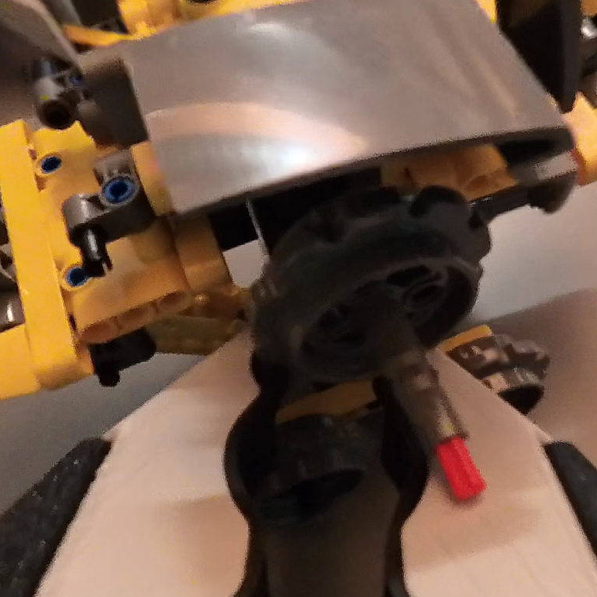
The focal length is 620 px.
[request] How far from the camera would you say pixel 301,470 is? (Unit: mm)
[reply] 124 millimeters.
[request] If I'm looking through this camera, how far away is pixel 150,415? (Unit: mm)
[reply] 100 millimeters.
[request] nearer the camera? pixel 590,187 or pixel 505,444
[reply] Pixel 505,444.
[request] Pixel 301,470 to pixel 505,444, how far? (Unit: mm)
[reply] 47 millimeters.
